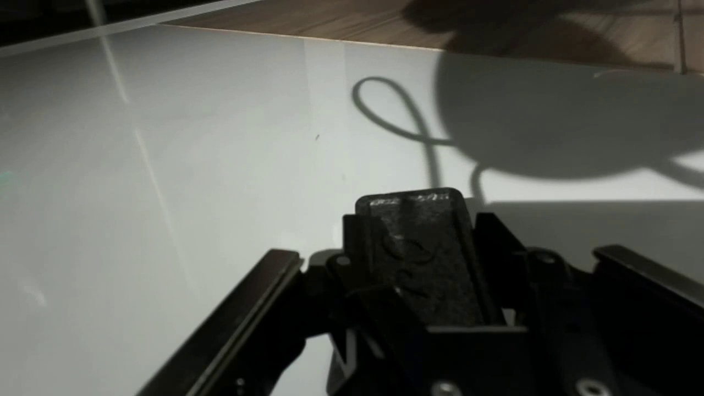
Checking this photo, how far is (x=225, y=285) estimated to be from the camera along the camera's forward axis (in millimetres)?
226

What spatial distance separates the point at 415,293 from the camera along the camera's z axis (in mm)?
144

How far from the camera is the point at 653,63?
46.9 cm

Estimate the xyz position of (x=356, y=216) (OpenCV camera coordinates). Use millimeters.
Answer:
(2, 7, 156)

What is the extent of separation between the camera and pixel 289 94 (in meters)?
0.45

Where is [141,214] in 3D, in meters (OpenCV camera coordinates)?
(-0.154, 0.012, 0.296)

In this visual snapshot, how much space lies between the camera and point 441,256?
0.502 ft

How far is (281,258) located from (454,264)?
0.07 metres

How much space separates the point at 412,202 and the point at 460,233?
0.083 ft

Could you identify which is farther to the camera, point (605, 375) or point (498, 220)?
point (498, 220)

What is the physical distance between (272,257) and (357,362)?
0.04m

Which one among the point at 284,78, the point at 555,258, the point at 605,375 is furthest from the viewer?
the point at 284,78

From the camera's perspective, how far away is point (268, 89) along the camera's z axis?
0.47 meters

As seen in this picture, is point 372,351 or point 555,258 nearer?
point 372,351

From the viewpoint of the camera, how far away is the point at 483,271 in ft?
0.48

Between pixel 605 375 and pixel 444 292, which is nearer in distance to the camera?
pixel 605 375

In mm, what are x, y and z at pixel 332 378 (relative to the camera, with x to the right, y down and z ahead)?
(-8, 76, 169)

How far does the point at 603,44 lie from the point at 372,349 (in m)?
0.61

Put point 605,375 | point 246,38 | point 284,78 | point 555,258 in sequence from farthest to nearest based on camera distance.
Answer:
point 246,38 → point 284,78 → point 555,258 → point 605,375

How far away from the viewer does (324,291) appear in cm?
11.6

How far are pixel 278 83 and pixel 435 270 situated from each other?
39.2cm

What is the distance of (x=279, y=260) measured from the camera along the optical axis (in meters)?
0.12

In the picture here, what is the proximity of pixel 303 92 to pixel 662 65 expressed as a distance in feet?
1.35
